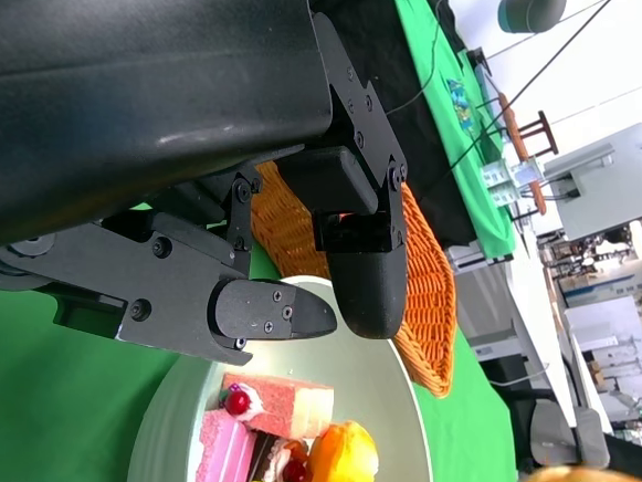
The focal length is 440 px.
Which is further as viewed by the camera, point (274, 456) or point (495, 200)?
point (495, 200)

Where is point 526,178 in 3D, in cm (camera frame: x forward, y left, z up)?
(95.9, -46.6, 14.2)

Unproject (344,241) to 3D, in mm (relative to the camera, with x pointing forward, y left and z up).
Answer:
(154, -8, 0)

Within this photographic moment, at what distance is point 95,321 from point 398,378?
0.274 m

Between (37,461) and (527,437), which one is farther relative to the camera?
(527,437)

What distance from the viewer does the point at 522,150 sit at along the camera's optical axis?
101.8 cm

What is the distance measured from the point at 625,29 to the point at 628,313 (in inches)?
165.50

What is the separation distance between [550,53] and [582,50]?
13.0 centimetres

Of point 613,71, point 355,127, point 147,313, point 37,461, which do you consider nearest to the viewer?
point 147,313

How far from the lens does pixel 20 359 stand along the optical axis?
0.680 ft

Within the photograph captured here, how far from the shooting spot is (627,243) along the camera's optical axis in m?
4.530

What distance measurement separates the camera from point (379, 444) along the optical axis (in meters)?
0.335

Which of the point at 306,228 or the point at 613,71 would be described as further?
the point at 613,71

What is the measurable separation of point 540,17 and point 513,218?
0.681 metres

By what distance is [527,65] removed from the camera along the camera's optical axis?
1.830 meters

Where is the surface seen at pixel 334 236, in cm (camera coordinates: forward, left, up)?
(15.6, -0.5, 0.2)

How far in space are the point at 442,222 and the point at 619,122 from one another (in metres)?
1.322

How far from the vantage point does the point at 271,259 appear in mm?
387

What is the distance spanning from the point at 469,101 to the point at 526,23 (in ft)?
1.553

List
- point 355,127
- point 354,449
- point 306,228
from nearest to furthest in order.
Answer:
point 355,127
point 354,449
point 306,228

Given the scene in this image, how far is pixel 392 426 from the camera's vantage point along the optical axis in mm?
335

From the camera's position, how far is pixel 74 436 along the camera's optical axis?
21.5 centimetres

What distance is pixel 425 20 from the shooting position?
0.929 meters
